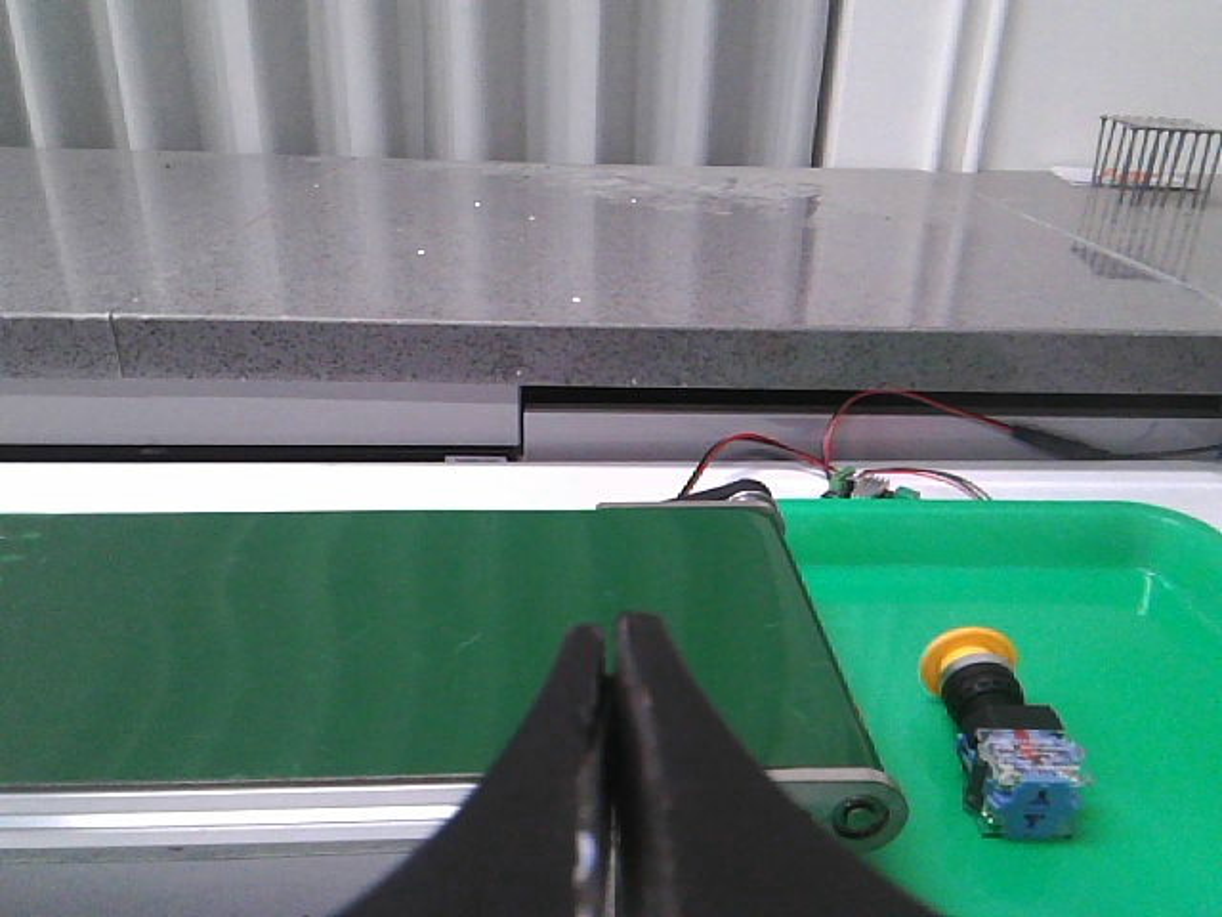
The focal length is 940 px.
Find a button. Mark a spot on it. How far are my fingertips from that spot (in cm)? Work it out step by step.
Where the fingertips would meet: pixel (629, 694), depth ≈ 11.7 cm
Button: pixel (1001, 725), depth ≈ 33.5 cm
Forward = object depth − fingertip depth = 33.5 − 11.7 = 21.8 cm
Right of the fingertips ≈ 13.7 cm
Down from the fingertips ≈ 7.0 cm
Straight-line distance = √(forward² + right² + down²) = √(21.8² + 13.7² + 7.0²) = 26.7 cm
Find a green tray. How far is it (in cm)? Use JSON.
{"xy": [1146, 572], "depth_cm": 47.8}
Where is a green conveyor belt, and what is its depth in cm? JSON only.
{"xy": [382, 631], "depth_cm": 31.9}
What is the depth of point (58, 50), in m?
1.06
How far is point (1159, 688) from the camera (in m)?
0.40
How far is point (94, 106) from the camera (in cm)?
110.0
